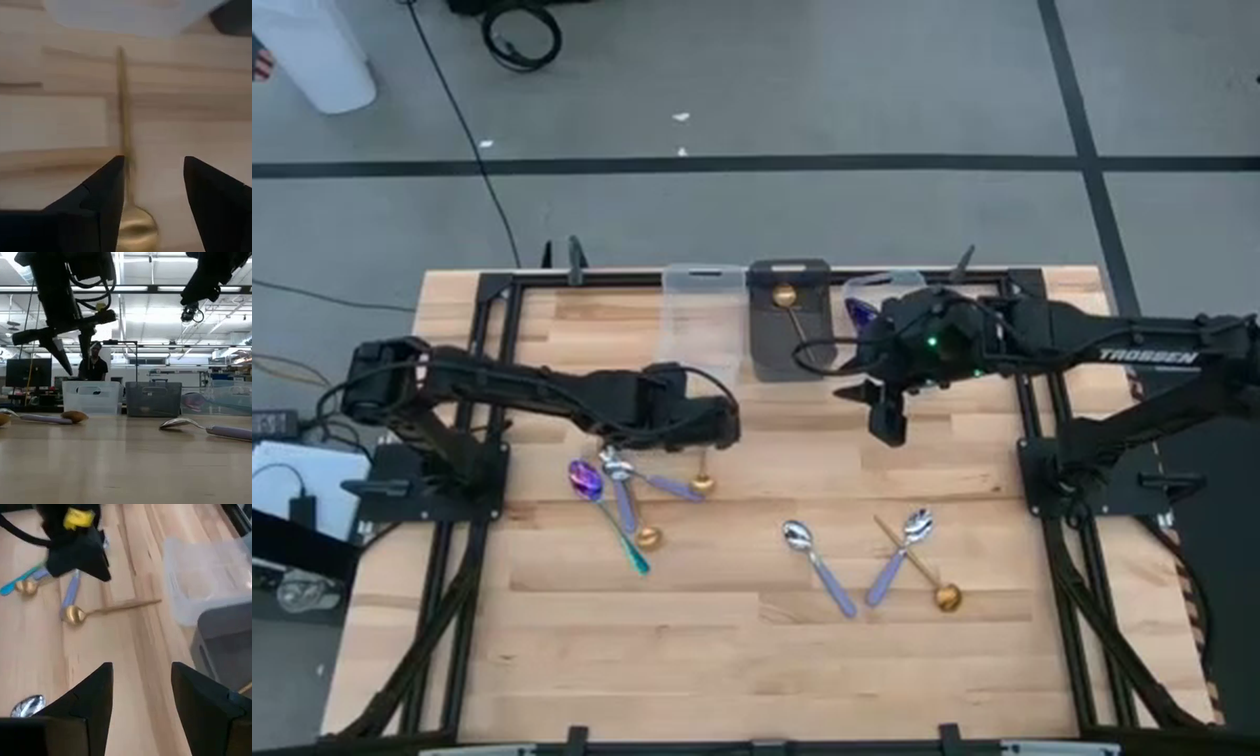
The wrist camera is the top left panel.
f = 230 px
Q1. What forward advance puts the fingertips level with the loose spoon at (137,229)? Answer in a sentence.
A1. Ignoring sideways offset, the loose spoon at (137,229) is ahead of the fingertips along the gripper's axis by 5.3 cm.

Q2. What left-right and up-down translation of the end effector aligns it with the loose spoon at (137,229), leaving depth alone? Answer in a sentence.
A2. Aligning the claw with the loose spoon at (137,229) in the gripper's frame takes 1.0 cm to the left and 8.9 cm down.

